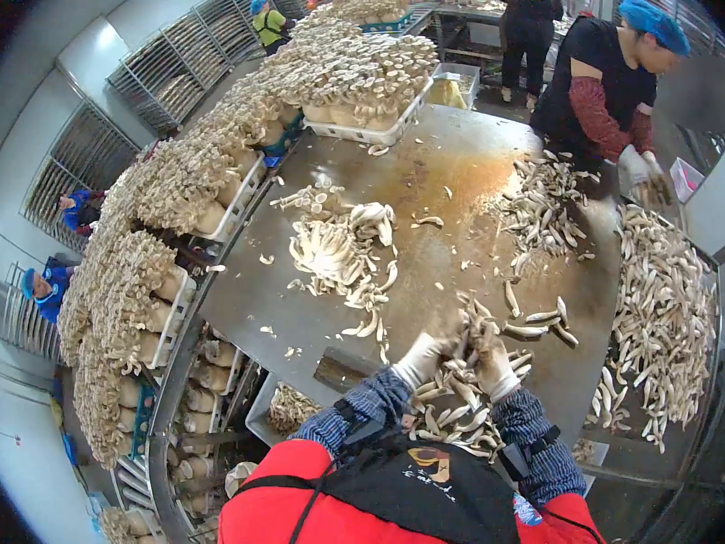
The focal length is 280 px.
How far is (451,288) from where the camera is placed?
27.67 inches

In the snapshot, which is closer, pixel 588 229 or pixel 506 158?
pixel 588 229

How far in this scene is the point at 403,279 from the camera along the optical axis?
75.3 cm

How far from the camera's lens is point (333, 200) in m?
0.837

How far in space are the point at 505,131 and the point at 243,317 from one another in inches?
45.51

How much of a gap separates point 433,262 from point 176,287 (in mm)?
914

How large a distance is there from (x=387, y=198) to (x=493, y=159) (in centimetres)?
39.5

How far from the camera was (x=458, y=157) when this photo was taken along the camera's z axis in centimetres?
83.8

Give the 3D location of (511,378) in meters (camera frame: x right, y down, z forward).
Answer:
(0.259, 0.187, 0.407)

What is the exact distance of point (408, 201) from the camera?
2.722 feet

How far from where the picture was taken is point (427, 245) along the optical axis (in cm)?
77.2

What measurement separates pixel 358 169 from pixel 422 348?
2.273 feet

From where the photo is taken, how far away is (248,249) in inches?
36.94

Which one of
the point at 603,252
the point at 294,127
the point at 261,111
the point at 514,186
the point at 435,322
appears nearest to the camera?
the point at 435,322

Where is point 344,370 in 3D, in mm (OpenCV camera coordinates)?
(-48, 257, 695)

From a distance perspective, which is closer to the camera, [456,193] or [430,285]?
[430,285]

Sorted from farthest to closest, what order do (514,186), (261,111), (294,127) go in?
1. (294,127)
2. (261,111)
3. (514,186)

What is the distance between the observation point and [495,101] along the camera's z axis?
1874 mm

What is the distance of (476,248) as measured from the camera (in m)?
0.727

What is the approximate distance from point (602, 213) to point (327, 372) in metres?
0.974

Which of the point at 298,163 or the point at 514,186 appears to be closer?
the point at 514,186

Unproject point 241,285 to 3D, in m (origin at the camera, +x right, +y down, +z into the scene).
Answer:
(-0.409, 0.045, 0.879)

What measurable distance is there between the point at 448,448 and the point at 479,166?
837 millimetres
